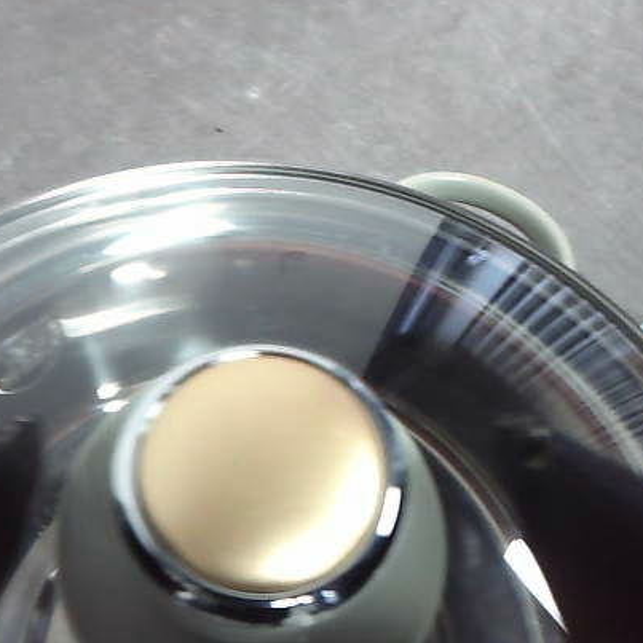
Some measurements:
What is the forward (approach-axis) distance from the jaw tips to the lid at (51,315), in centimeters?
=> Roughly 7.1 centimeters
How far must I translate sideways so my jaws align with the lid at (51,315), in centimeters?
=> Left: 6.1 centimeters
